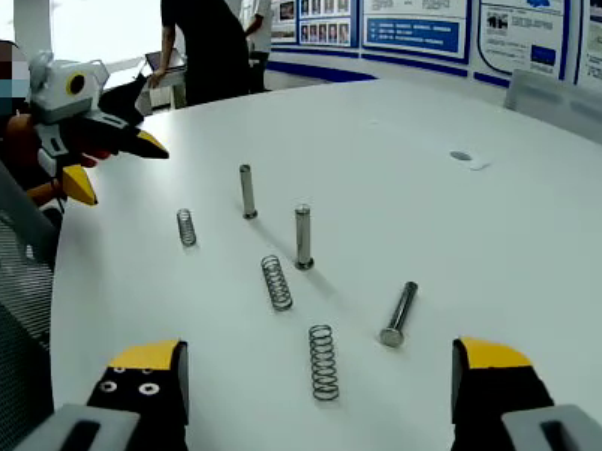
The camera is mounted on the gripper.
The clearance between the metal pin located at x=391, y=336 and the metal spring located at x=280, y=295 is 0.070m.
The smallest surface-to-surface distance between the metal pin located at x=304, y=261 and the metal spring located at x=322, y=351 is 0.065m.
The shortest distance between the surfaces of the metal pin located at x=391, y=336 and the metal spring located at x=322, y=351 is 0.031m.
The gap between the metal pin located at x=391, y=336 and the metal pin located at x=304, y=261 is 0.080m.
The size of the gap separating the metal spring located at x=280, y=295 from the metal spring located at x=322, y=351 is 0.029m.
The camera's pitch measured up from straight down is 55 deg.
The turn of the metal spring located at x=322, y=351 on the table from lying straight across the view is 88 deg.
